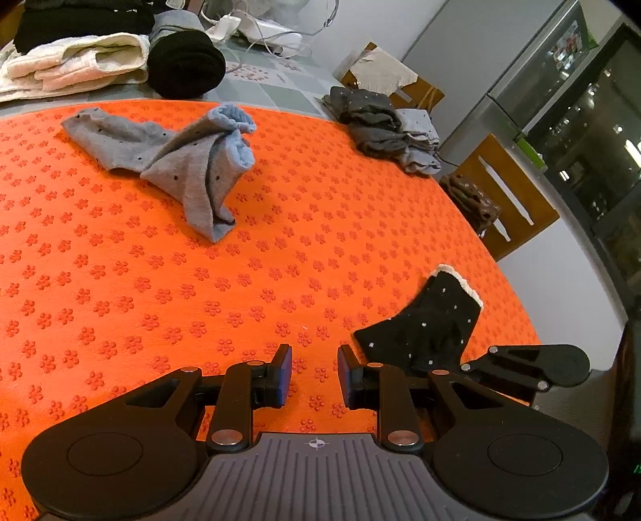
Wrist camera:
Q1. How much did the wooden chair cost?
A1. A photo doesn't show what the chair cost, so I can't tell.

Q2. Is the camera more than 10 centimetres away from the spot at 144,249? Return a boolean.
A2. True

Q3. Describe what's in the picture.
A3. A black two-jaw gripper faces a table with an orange patterned cloth, a crumpled grey garment and a black dotted fabric piece on it, with folded clothes and wooden chairs around the far side.

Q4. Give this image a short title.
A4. Gripper over clothes on an orange tablecloth

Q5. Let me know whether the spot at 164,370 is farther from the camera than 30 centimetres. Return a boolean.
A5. False

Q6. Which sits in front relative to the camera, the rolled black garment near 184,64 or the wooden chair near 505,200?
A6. The rolled black garment.

